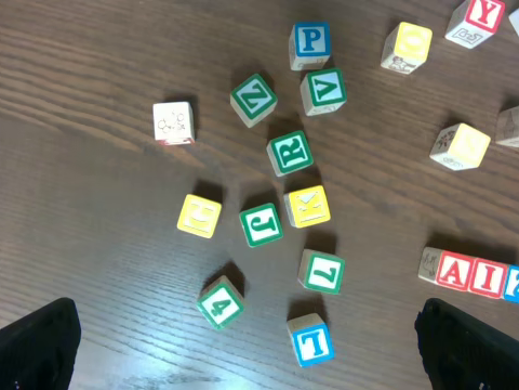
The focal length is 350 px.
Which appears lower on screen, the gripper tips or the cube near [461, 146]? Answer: In the shot, the gripper tips appear lower than the cube near [461, 146].
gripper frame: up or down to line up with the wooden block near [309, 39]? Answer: Shift up.
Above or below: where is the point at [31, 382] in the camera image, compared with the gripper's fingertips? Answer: In the camera image, the point at [31, 382] is below the gripper's fingertips.
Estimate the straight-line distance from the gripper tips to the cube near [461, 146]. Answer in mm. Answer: Around 285 mm, I'd say.
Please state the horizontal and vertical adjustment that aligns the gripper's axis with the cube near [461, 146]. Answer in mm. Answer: It's 185 mm right and 22 mm down.
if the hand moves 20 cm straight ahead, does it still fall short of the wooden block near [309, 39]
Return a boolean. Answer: True
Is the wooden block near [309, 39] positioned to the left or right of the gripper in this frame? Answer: Right for the wooden block near [309, 39].
